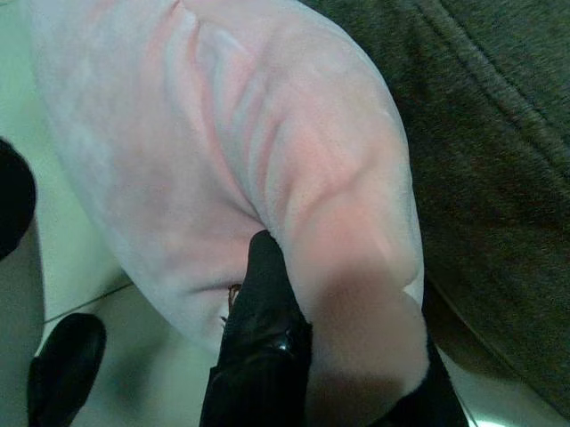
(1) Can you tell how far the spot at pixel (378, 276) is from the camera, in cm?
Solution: 5.8 cm
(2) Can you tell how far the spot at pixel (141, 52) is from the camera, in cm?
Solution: 11.5 cm
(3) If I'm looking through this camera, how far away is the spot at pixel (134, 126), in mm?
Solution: 121 mm
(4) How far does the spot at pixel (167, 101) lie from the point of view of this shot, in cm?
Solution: 10.9 cm
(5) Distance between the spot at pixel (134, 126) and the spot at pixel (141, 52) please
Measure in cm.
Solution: 2.4 cm
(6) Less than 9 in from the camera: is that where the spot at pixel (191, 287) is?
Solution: yes
